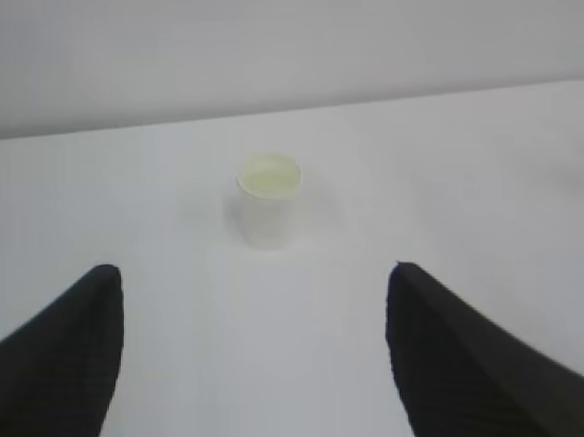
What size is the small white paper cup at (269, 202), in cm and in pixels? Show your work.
Actual size ≈ 9.8 cm
Opposite edges: (269, 153), (269, 249)
Apparent size = 249 - 153 = 96 px
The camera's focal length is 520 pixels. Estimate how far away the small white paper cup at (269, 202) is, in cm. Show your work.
Distance = focal length · actual size / apparent size = 520 · 9.8 / 96 = 53.1 cm
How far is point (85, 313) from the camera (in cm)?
9.7
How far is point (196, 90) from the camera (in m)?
0.735
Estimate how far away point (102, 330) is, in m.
0.105
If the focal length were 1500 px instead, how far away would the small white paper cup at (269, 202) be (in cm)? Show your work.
Distance = focal length · actual size / apparent size = 1500 · 9.8 / 96 = 153.1 cm
